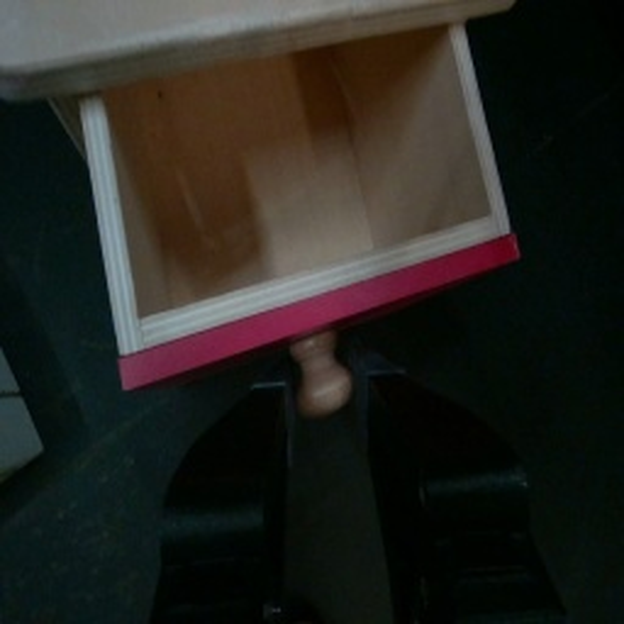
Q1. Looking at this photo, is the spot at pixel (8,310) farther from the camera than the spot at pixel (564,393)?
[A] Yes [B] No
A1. B

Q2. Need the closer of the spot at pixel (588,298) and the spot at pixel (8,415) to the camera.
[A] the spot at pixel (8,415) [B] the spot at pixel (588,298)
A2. A

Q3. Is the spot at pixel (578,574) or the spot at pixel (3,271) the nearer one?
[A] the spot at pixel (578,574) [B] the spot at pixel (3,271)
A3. B

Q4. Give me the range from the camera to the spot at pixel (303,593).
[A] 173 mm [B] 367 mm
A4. A

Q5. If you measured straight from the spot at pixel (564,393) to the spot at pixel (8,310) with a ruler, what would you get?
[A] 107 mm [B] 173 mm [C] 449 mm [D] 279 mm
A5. D

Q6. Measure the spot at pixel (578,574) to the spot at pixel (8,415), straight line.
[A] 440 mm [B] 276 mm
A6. B

